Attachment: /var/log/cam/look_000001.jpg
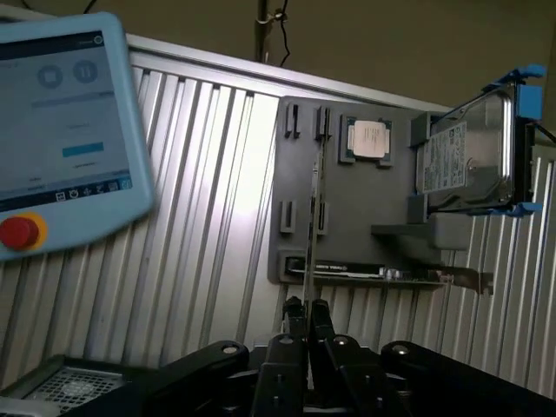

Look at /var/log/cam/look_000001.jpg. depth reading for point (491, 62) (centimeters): 139.9
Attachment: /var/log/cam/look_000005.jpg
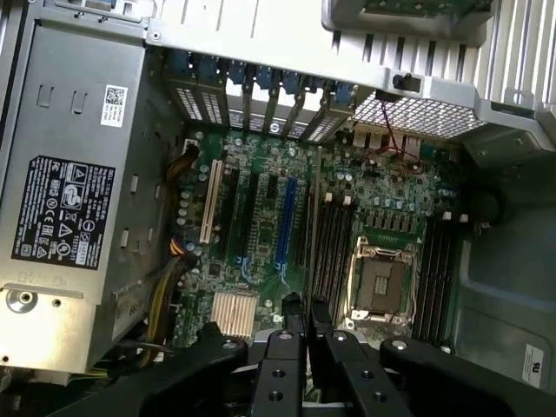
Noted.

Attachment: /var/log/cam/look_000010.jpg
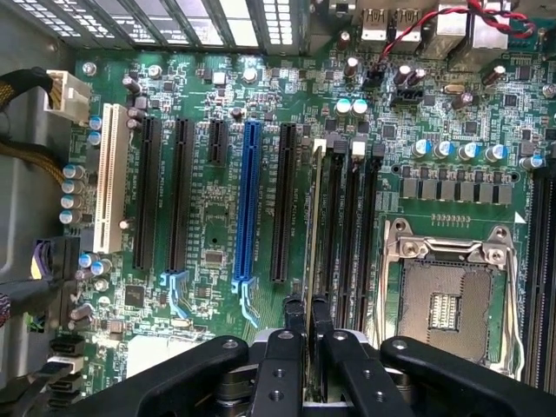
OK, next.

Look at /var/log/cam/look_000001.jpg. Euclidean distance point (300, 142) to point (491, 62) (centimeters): 142.9
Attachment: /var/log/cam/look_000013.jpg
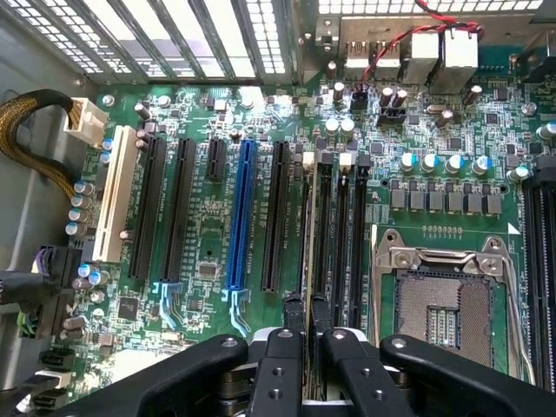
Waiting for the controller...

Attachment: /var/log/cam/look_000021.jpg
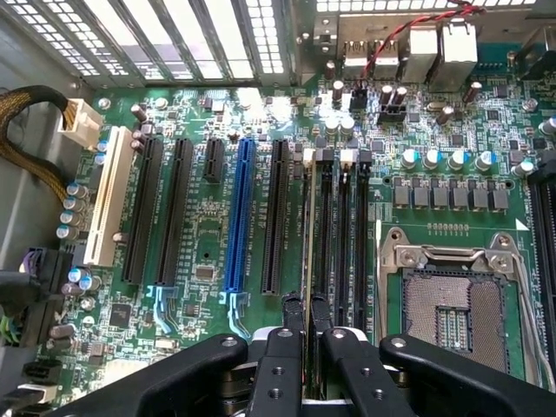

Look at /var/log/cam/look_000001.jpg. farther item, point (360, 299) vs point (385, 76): point (385, 76)
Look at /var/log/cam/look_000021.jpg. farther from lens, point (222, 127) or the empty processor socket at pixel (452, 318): point (222, 127)
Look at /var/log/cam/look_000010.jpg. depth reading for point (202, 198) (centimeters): 20.6
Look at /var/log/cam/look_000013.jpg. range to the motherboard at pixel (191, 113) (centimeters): 22.9
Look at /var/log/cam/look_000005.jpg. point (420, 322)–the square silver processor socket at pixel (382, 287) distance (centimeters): 5.9
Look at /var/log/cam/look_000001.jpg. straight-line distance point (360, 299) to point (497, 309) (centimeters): 17.7
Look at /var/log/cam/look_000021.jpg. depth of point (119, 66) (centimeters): 21.6
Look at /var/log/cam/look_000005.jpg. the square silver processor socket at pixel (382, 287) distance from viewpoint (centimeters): 37.9
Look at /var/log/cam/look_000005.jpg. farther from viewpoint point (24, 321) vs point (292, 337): point (24, 321)
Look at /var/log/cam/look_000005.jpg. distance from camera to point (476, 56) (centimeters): 41.7
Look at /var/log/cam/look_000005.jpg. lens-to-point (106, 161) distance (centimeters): 21.1
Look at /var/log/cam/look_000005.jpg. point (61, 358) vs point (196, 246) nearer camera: point (61, 358)
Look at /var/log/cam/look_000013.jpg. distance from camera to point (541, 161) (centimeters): 19.0
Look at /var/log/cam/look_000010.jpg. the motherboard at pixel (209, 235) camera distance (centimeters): 20.5
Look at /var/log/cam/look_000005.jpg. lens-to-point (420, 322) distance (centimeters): 38.1
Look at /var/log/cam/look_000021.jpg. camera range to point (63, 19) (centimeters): 18.0
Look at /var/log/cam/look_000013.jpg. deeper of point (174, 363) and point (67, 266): point (67, 266)
